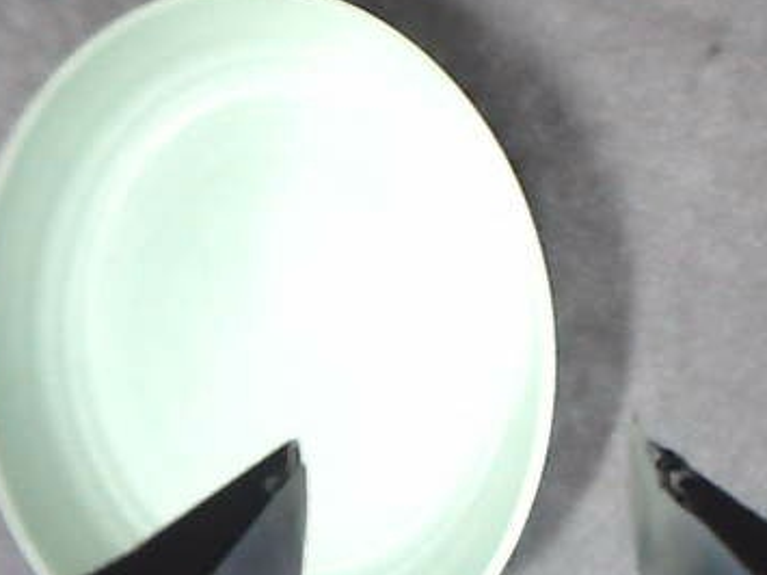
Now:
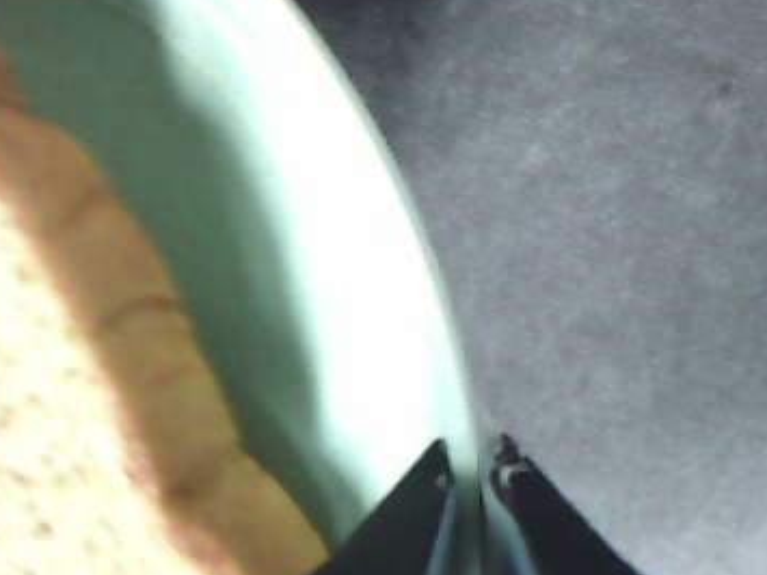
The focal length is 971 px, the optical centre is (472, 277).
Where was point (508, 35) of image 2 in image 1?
[480, 10]
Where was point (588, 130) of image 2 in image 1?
[571, 109]
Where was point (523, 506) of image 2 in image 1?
on the gripper
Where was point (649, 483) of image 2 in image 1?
hidden
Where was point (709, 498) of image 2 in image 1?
hidden
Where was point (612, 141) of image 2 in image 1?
[597, 119]
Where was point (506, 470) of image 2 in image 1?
on the gripper
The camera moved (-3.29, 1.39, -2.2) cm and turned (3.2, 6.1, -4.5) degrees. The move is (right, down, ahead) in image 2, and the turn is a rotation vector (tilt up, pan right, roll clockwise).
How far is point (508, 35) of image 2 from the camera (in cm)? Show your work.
Same point in image 1: (480, 10)
Lens distortion: small
Without the rotation = (480, 10) rotated by (-3.2, -6.1, 4.5) degrees = (396, 64)
Parallax in x = 396 - 508 = -112 px
Pixels from centre = 396 - 472 = -76 px
Depth = (focal length × move right - pixels from centre × move ahead) / parallax = (971 × (-3.29) - (-76) × (-2.2)) / (-112) = (-3194.59 - 167.2) / (-112) = -3361.79 / (-112) = 30.0 cm
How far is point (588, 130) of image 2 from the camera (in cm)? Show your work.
Same point in image 1: (571, 109)
Lens distortion: small
Without the rotation = (571, 109) rotated by (-3.2, -6.1, 4.5) degrees = (478, 169)
Parallax in x = 478 - 588 = -110 px
Pixels from centre = 478 - 472 = 6 px
Depth = (focal length × move right - pixels from centre × move ahead) / parallax = (971 × (-3.29) - 6 × (-2.2)) / (-110) = (-3194.59 - (-13.2)) / (-110) = -3181.39 / (-110) = 28.9 cm
